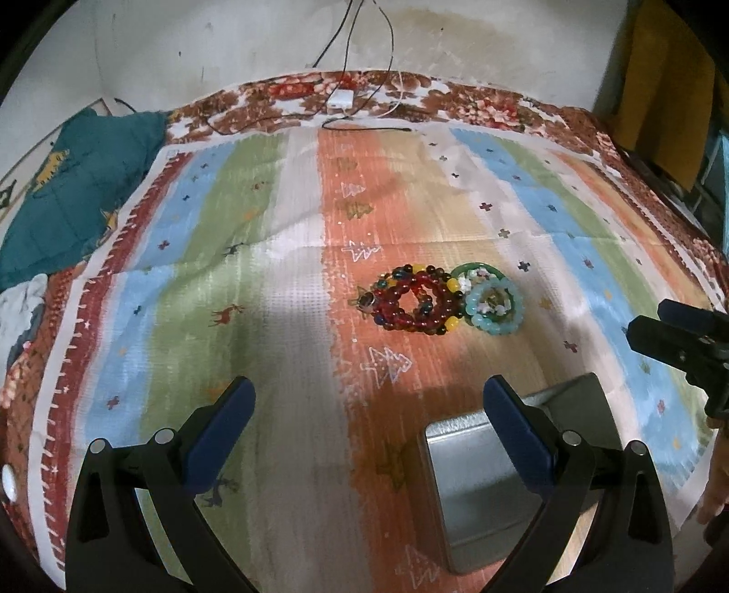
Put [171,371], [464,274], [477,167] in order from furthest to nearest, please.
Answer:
[477,167], [464,274], [171,371]

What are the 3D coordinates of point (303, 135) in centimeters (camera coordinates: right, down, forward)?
(-13.6, -34.1, 49.4)

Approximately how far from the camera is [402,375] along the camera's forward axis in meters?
0.221

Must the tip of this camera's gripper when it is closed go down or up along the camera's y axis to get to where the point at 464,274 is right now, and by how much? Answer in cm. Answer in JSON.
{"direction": "up", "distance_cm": 6.4}

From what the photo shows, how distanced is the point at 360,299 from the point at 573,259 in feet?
1.007

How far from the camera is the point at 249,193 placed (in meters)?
0.371

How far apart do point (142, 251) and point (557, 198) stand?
69.6 cm

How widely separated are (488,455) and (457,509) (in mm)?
49

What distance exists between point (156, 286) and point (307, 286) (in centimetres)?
18.9

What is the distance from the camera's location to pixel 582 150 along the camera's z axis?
67.5 cm

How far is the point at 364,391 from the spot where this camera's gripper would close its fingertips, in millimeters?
86

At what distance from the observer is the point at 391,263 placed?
0.975ft

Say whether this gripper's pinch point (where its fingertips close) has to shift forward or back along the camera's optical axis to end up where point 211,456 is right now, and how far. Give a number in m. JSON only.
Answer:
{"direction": "back", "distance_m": 0.064}

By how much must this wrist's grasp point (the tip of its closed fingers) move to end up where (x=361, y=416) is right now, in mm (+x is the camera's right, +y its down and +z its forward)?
(-6, 51, 67)

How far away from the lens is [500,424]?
90mm

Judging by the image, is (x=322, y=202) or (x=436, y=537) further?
(x=322, y=202)

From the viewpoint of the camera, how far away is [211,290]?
259mm

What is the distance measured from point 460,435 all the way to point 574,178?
0.688 meters

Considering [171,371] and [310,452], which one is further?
[171,371]

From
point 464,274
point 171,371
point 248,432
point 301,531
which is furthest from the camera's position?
point 464,274

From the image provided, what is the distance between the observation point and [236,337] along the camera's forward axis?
0.760 ft

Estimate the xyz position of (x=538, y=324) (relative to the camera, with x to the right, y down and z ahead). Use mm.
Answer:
(178, 24, 255)

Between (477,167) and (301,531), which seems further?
(477,167)

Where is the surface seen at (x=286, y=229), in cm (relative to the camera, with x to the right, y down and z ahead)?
(-9.8, -8.5, 31.2)

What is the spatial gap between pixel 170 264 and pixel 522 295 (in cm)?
42.0

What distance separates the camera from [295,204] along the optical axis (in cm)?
35.3

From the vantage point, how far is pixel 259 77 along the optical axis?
651mm
